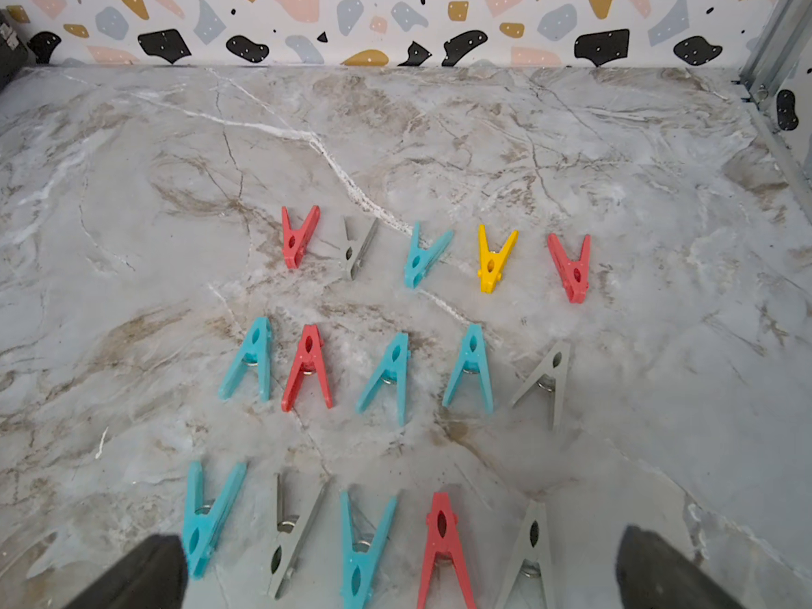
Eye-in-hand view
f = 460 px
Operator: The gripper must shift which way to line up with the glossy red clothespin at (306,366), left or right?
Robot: Compared with the jaws, the glossy red clothespin at (306,366) is off to the left.
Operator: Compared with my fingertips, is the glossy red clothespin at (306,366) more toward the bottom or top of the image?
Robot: The glossy red clothespin at (306,366) is nearer the top of the image than the fingertips.
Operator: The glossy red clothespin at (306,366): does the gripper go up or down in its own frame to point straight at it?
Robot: In the tool frame, the vertical direction toward the glossy red clothespin at (306,366) is down.
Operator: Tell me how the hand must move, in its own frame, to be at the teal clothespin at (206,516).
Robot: In the end effector's own frame, reaching the teal clothespin at (206,516) takes a move of 4.2 inches to the left, 4.7 inches down and 4.2 inches forward.
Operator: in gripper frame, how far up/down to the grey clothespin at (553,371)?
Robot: The up/down move of the end effector in its own frame that lines it up with the grey clothespin at (553,371) is 3.1 inches down.
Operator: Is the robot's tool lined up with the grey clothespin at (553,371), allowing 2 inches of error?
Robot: No.
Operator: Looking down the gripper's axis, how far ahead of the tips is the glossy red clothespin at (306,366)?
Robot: The forward distance from the fingertips along the gripper's pointing direction to the glossy red clothespin at (306,366) is 7.2 inches.
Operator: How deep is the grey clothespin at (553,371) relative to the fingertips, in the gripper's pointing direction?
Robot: Along the gripper's pointing direction, the grey clothespin at (553,371) lies ahead of the fingertips by 6.7 inches.
